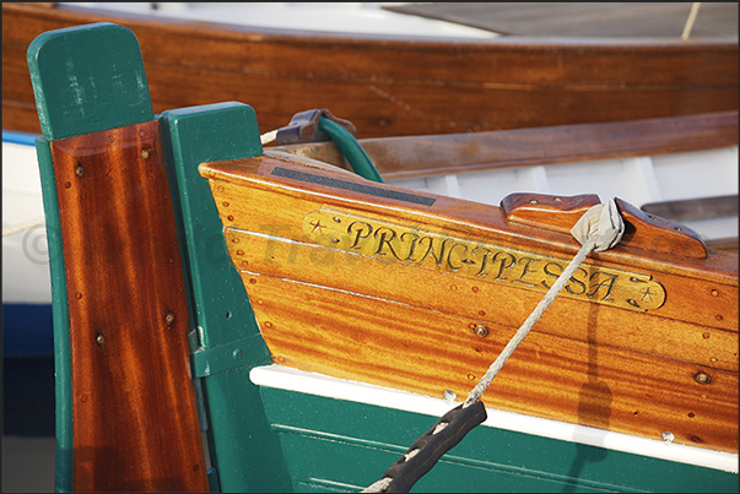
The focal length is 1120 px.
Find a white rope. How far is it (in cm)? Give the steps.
Location: (590, 239)
Edge pixels: (465, 406), (615, 205)
Size in pixels = √((615 - 465)² + (406 - 205)²) = 251 px
Actual size ≈ 27.4 cm
Depth = focal length × actual size / size in pixels = 1120 × 27.4 / 251 = 122.3 cm
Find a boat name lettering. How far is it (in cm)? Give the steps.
Location: (480, 260)
Edge pixels: (303, 223), (664, 299)
Size in pixels = √((664 - 303)² + (299 - 223)²) = 369 px
Actual size ≈ 41.8 cm
Depth = focal length × actual size / size in pixels = 1120 × 41.8 / 369 = 126.9 cm
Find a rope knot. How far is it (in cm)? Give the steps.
Location: (600, 226)
Edge pixels: (578, 240), (620, 215)
Size in pixels = √((620 - 578)² + (240 - 215)²) = 49 px
Actual size ≈ 5.4 cm
Depth = focal length × actual size / size in pixels = 1120 × 5.4 / 49 = 123.4 cm
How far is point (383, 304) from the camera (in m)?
1.323
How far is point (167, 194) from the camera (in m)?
1.326
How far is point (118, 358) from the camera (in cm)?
133.2
